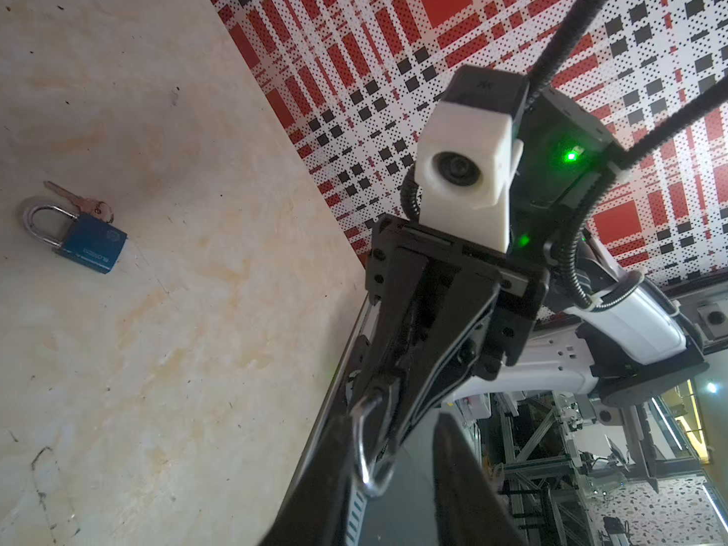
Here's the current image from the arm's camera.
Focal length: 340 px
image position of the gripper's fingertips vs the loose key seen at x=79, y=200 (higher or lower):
lower
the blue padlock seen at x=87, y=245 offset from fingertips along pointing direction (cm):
17.6
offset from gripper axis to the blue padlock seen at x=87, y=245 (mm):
236 to the left / 31 down
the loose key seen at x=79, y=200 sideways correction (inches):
10.2 to the left
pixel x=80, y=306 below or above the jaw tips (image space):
above
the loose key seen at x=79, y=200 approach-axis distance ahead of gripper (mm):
207
